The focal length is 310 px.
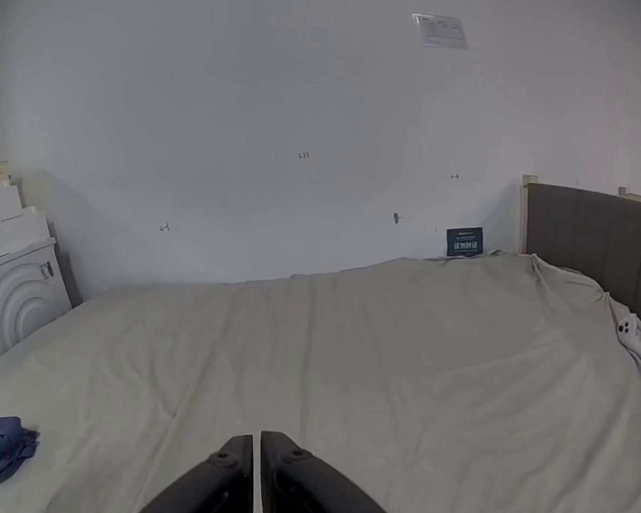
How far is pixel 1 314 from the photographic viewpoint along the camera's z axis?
731mm

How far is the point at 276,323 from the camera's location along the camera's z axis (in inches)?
30.24

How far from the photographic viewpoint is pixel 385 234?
126.1 centimetres

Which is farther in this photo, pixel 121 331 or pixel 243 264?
pixel 243 264

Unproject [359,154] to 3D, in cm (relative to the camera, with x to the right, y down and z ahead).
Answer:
(16.1, -40.2, 119.2)

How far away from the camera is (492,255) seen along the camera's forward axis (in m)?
1.183

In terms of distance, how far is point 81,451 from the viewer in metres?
0.326

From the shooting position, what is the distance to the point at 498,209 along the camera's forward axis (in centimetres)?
123.9

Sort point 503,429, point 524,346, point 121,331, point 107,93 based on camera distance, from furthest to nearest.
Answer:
1. point 107,93
2. point 121,331
3. point 524,346
4. point 503,429

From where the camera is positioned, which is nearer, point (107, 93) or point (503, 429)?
point (503, 429)

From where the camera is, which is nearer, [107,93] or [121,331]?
[121,331]

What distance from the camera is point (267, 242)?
125.7cm

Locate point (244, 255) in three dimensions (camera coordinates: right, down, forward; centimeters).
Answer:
(-31.7, -0.5, 126.7)

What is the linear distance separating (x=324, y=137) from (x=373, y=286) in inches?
24.12

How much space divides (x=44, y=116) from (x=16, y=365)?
131.0 cm

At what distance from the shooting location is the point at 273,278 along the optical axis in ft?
4.227

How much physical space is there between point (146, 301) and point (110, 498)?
86.9cm

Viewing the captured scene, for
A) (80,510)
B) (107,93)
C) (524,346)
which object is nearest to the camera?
(80,510)

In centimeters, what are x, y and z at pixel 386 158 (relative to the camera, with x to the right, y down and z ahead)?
(27.1, -38.9, 119.6)

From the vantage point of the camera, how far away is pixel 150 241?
1243 millimetres

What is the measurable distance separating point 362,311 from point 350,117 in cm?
77.5

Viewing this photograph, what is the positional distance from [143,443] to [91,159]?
1353 millimetres

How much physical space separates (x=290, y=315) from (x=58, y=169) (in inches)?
55.58
